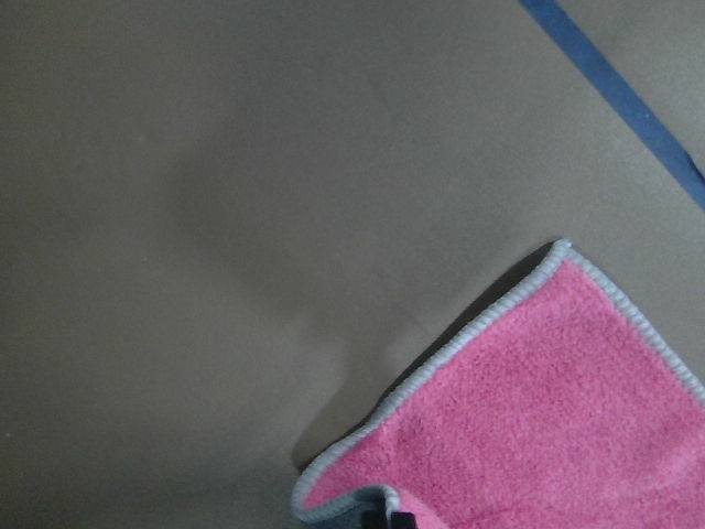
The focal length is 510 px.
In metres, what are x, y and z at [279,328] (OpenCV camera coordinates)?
(-0.029, 0.024, 0.201)

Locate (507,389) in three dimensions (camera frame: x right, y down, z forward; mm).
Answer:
(61, 48, 202)

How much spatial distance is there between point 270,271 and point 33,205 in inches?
3.59

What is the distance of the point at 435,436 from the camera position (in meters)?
0.204

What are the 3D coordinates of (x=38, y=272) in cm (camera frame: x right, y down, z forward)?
(-12.0, 0.2, 19.4)

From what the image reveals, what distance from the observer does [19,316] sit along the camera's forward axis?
0.643 ft

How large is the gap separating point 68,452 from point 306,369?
0.101m

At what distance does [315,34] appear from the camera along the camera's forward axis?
0.617ft

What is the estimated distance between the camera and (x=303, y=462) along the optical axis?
0.680 ft

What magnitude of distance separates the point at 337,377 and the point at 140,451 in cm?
8.4

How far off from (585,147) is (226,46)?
140 mm

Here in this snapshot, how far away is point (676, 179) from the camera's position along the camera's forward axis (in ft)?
0.653

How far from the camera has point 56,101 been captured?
0.614ft

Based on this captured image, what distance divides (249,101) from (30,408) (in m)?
0.147

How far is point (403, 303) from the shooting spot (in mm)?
201

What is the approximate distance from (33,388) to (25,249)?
55 millimetres

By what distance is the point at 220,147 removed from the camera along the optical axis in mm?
191

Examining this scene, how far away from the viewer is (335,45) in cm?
18.9
